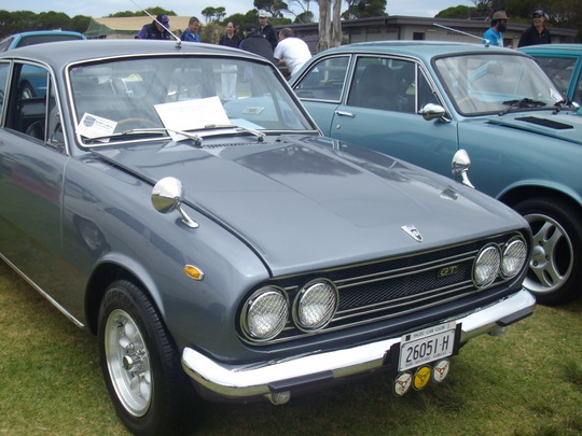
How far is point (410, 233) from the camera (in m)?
2.34
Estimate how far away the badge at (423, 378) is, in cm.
239.5
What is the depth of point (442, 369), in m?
2.43
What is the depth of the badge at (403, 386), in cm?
235.2
